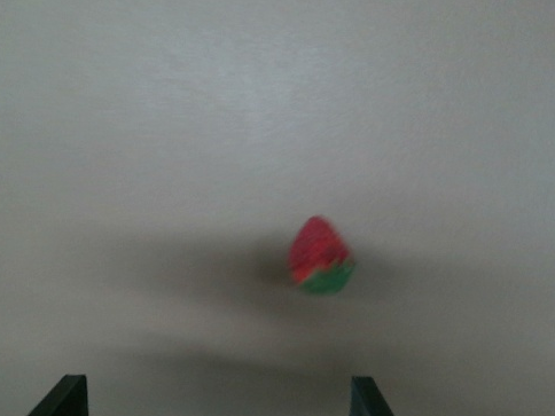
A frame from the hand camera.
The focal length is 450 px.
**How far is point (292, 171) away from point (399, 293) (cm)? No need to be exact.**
9 centimetres

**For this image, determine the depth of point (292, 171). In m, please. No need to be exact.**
0.23 metres

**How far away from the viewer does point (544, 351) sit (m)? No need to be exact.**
0.24 metres

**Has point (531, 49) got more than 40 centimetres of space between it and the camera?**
No

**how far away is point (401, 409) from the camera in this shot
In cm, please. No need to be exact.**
25 centimetres

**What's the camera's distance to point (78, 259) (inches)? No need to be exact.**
9 inches

